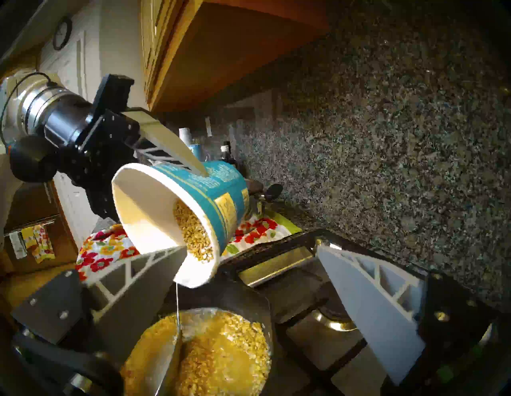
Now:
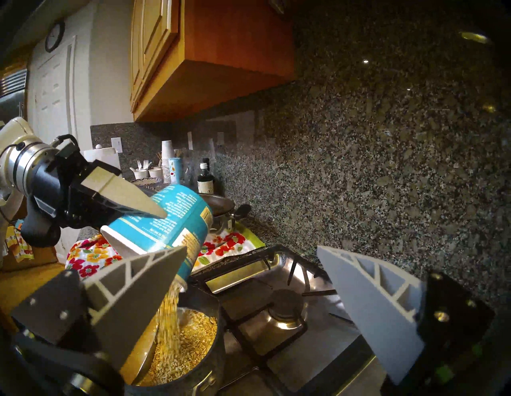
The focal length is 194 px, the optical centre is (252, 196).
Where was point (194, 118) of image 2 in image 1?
[211, 101]
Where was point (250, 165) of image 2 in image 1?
[278, 142]
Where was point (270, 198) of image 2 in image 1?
[304, 176]
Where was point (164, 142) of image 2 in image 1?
[181, 130]
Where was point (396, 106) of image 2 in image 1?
[453, 51]
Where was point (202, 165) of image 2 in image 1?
[223, 148]
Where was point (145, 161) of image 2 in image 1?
hidden
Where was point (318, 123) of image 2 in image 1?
[365, 76]
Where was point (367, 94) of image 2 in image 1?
[420, 39]
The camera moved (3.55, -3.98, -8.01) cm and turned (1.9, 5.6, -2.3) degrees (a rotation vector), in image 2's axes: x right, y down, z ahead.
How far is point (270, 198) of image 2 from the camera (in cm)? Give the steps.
In image 1: (304, 176)
Lens distortion: small
Corrected for the turn = (304, 176) rotated by (-1.9, -5.6, 2.3) degrees = (285, 185)
Parallax in x = 285 - 270 = 15 px
Pixels from centre = 285 - 252 = 33 px
Depth = (focal length × move right - pixels from centre × move ahead) / parallax = (194 × 3.55 - 33 × (-8.01)) / 15 = (688.7 - (-264.33)) / 15 = 953.03 / 15 = 63.5 cm
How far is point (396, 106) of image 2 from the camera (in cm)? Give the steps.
In image 1: (453, 51)
Lens distortion: too large to triangulate
Estimated depth ≈ 29.6 cm
